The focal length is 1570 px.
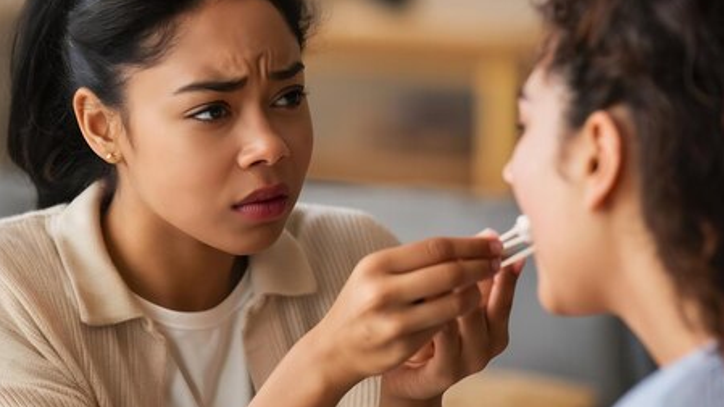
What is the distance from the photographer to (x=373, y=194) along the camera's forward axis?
10.6 ft

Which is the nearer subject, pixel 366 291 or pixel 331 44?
pixel 366 291

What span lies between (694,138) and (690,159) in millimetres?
15

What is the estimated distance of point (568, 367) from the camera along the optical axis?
10.1ft

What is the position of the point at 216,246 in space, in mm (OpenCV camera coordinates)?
(-150, 44, 1620)

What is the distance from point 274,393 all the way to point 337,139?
13.1 feet

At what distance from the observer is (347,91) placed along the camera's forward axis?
555 cm

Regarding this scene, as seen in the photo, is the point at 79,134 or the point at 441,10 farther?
the point at 441,10

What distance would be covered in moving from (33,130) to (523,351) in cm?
154

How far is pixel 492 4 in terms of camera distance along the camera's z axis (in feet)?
17.3

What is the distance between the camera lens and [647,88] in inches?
45.8

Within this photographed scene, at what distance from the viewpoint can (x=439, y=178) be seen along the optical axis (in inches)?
200

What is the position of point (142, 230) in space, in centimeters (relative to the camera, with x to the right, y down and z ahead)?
(-24, 3, 172)

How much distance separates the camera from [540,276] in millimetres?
1284

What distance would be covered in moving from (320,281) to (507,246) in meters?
0.45

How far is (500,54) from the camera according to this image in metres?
4.61

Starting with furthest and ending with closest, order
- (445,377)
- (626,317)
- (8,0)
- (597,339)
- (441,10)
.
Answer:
1. (441,10)
2. (8,0)
3. (597,339)
4. (445,377)
5. (626,317)

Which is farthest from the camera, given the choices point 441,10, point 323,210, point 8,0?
point 441,10

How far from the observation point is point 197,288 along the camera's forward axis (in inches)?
68.8

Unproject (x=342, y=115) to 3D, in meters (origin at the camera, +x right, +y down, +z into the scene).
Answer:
(-0.07, -0.31, 5.50)

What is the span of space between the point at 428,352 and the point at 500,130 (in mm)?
3145

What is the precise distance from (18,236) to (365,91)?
3.90 meters
